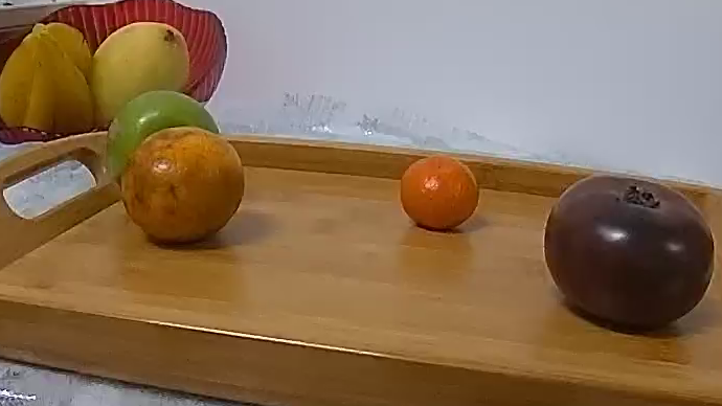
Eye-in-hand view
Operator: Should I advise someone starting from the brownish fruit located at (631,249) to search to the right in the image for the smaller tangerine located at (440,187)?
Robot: no
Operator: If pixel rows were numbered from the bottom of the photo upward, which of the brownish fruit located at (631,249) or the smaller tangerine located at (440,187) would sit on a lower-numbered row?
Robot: the brownish fruit
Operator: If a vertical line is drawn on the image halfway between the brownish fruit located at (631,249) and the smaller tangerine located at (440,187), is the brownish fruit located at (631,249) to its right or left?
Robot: right
